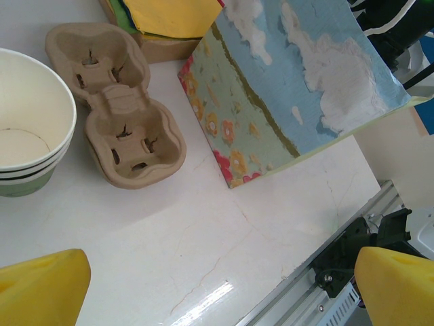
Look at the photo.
Input: How far to go forward till I'm level with the stacked lidless cups near (27,136)?
Output: The stacked lidless cups near (27,136) lies ahead of the gripper tips, along the gripper axis, by 179 millimeters.
Input: Gripper needs to go left or right to reach the stacked lidless cups near (27,136)?
Output: Compared with the jaws, the stacked lidless cups near (27,136) is off to the left.
